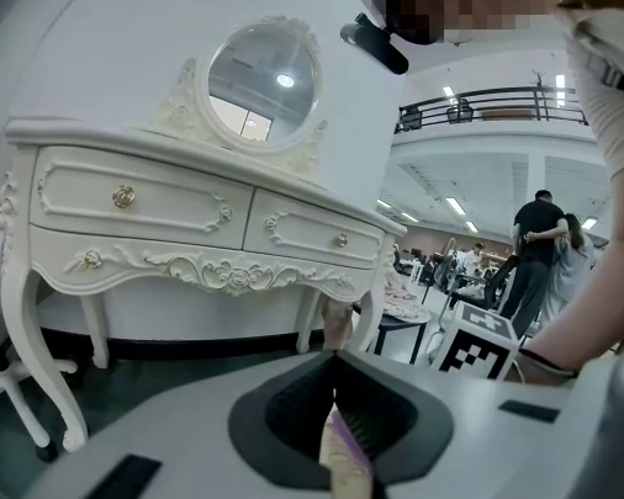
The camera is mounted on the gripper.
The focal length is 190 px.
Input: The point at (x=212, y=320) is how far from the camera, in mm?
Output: ~733 mm
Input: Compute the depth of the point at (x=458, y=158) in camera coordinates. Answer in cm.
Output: ~224.6 cm
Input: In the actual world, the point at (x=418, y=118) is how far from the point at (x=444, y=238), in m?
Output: ~4.017 m
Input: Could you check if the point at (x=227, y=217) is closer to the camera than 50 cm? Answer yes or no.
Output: yes
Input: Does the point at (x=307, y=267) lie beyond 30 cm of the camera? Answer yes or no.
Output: yes
